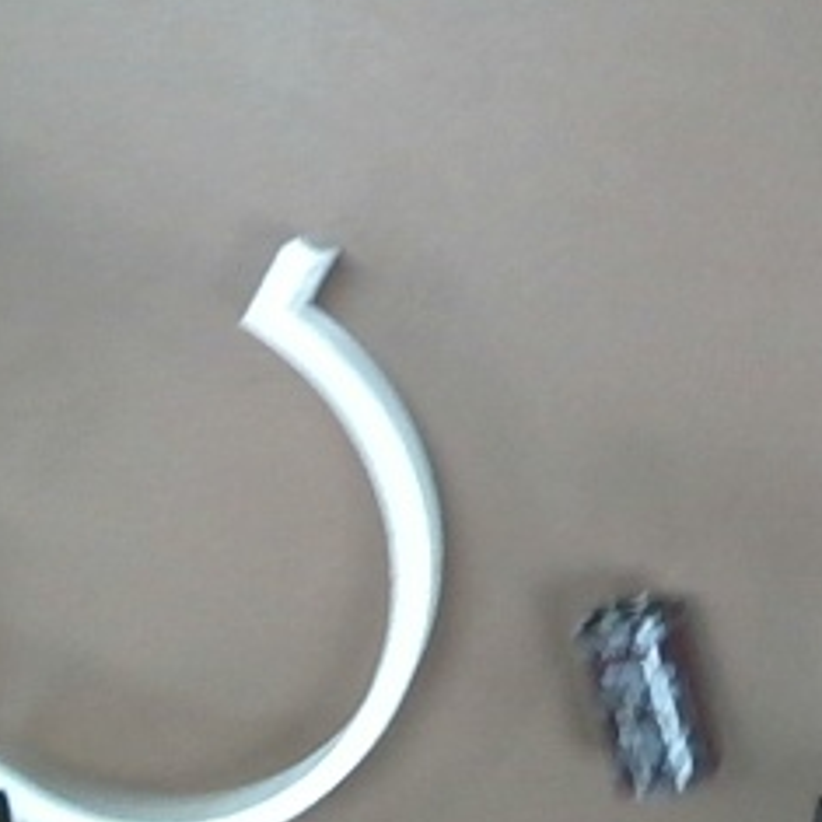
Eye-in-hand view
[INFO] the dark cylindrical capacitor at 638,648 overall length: 2 inches
